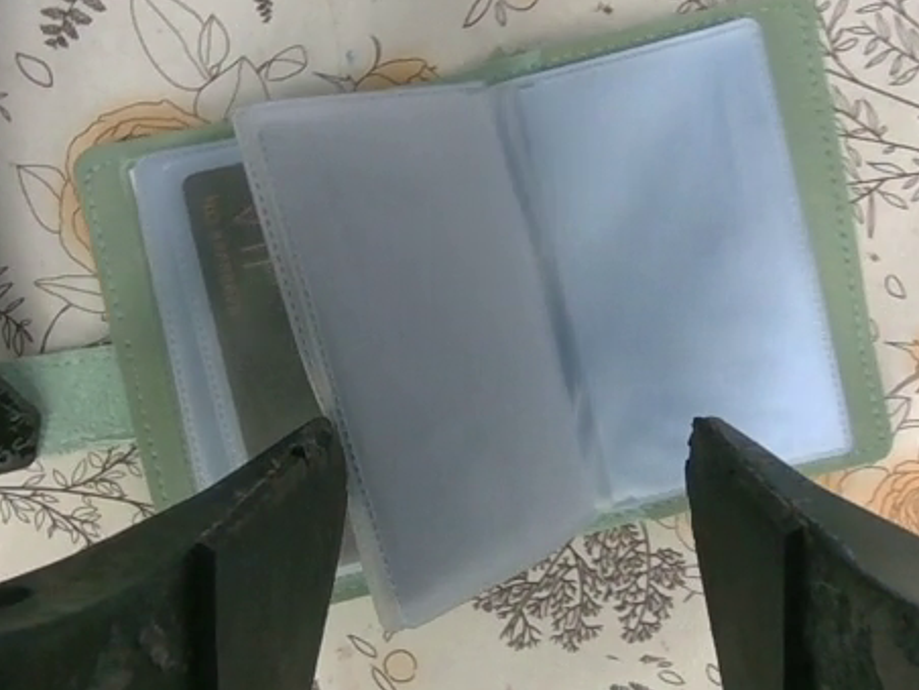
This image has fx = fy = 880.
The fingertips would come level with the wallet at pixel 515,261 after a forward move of 4.3 cm.
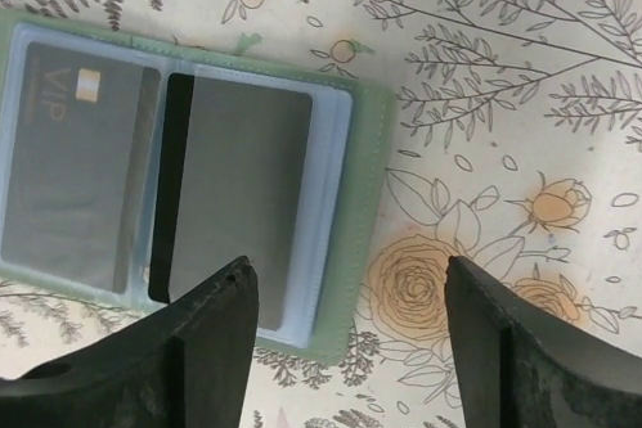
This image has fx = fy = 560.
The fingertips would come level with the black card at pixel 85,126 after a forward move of 6.9 cm.
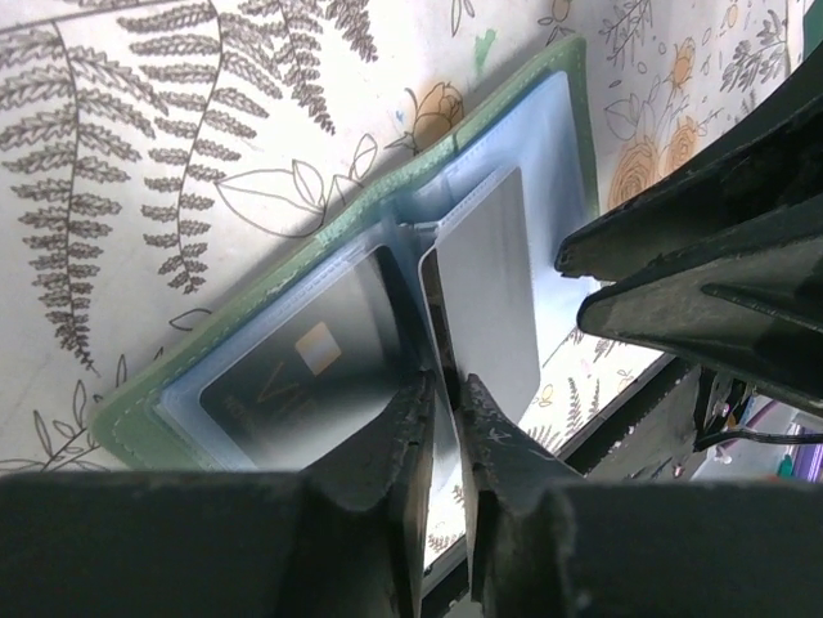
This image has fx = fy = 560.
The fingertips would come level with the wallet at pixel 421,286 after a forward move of 1.8 cm.
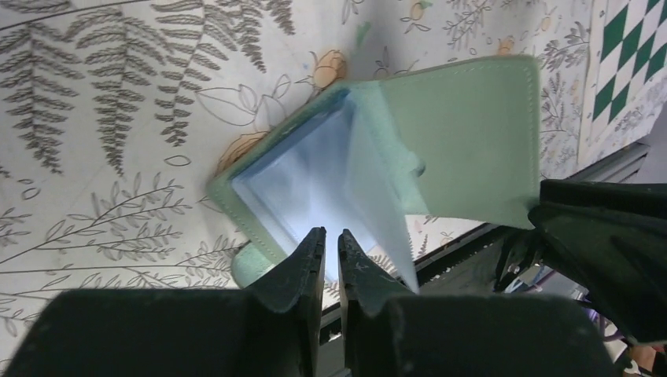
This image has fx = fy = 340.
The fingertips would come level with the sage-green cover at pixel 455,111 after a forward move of 4.3 cm.
